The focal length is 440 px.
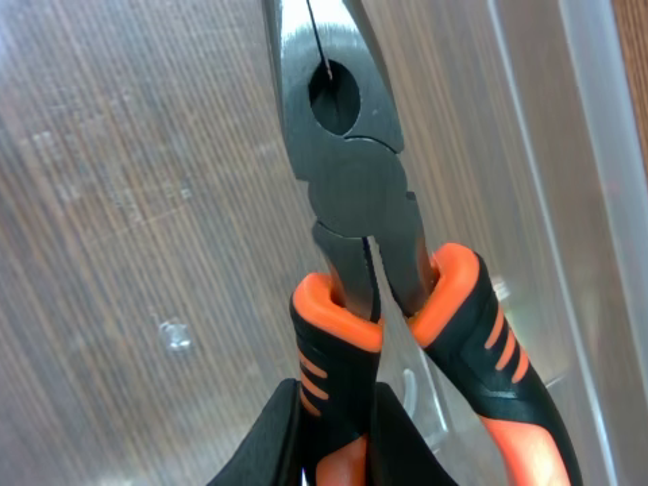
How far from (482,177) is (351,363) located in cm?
11.8

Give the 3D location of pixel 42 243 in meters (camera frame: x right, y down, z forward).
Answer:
(-0.089, 0.000, 0.141)

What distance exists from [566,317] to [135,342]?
0.555ft

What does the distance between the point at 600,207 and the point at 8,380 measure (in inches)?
8.95

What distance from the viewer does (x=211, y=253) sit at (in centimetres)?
15.1

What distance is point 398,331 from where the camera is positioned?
167 millimetres

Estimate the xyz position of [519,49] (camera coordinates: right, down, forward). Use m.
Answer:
(0.073, -0.072, 0.160)

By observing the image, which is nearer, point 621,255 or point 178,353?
point 178,353

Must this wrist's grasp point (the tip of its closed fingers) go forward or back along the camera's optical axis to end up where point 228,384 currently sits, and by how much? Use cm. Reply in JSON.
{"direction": "forward", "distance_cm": 6.3}

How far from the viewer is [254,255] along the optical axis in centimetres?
15.3

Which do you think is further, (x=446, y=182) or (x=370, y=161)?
(x=446, y=182)

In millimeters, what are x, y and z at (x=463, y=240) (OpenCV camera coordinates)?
(54, -1, 167)

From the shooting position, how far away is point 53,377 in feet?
0.482

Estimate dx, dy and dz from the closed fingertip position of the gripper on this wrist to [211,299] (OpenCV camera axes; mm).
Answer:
(-41, -15, 58)

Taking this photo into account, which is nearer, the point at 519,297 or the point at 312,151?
the point at 312,151

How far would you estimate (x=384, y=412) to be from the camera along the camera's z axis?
0.075m

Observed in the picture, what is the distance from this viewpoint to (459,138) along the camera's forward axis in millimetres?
161

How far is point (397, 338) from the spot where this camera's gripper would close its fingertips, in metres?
0.077

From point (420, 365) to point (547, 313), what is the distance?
2.31 inches

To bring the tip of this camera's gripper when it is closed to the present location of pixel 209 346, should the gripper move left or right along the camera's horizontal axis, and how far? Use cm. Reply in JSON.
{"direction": "left", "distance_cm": 4.2}

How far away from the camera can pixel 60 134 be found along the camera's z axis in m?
0.137

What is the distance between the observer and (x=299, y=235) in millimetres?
155

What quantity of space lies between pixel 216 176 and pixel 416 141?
7.2 centimetres

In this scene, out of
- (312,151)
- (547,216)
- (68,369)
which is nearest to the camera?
(312,151)

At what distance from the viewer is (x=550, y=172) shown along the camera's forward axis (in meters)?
0.170

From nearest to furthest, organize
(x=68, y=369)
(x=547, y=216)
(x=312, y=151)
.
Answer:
(x=312, y=151)
(x=68, y=369)
(x=547, y=216)

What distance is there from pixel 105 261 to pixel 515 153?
152 mm
